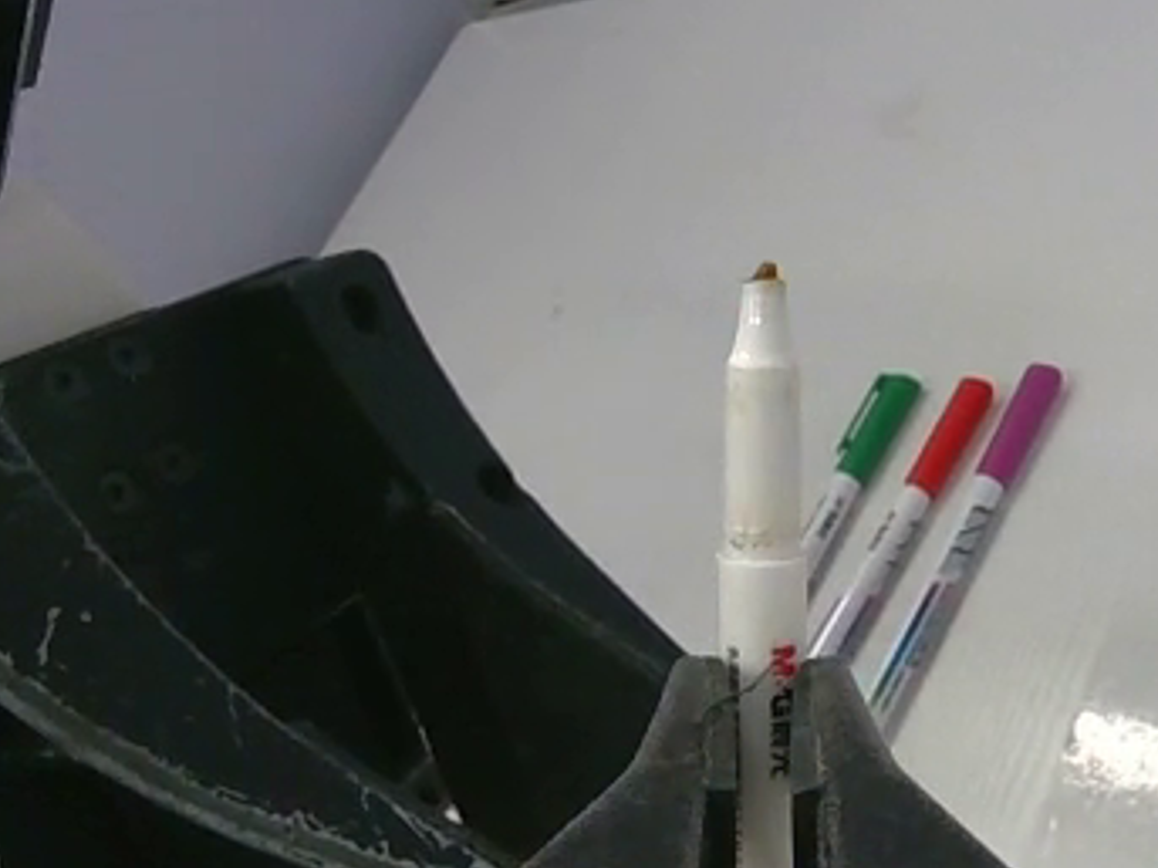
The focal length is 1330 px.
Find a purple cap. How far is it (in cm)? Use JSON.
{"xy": [1038, 393], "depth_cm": 41.4}
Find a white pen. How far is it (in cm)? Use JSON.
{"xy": [761, 555], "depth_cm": 14.3}
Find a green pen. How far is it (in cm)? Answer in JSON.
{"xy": [879, 413], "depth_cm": 44.3}
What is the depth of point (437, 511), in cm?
18.5
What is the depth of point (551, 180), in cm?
65.4
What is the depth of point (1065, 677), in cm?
36.8
